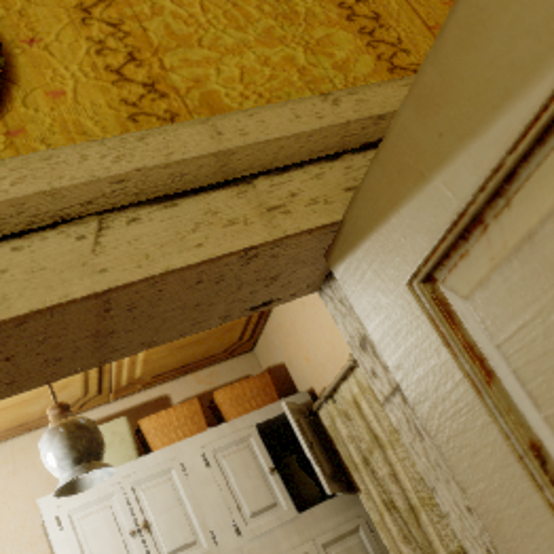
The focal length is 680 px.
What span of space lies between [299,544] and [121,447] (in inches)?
34.8

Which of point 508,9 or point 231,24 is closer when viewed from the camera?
point 508,9

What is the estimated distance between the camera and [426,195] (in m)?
0.79

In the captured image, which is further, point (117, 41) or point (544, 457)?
point (117, 41)

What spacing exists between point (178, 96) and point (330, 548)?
2351 millimetres

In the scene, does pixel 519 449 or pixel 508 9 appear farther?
pixel 519 449

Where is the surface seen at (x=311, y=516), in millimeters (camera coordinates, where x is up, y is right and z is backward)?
(-1052, 150, -2914)

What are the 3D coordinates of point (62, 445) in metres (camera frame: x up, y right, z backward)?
(-0.52, -0.66, -2.04)

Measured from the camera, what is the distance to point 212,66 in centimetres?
111

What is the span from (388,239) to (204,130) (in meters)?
0.29

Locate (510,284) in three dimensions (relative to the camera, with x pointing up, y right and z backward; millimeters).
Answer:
(-9, 243, -710)

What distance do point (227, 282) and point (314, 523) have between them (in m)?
2.23

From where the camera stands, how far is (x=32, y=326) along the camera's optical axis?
0.81 m

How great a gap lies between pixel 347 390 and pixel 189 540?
89 cm

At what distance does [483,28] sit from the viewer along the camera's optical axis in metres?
0.65

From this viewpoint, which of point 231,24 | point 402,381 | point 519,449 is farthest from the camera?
point 231,24

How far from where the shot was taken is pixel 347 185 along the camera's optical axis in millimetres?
995

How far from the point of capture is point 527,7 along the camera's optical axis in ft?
1.98

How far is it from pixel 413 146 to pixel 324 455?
239 cm

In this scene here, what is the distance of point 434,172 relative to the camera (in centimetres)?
77

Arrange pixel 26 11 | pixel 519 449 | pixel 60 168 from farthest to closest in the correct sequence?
pixel 26 11, pixel 60 168, pixel 519 449

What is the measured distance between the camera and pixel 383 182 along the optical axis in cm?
85

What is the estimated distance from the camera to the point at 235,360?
375 centimetres
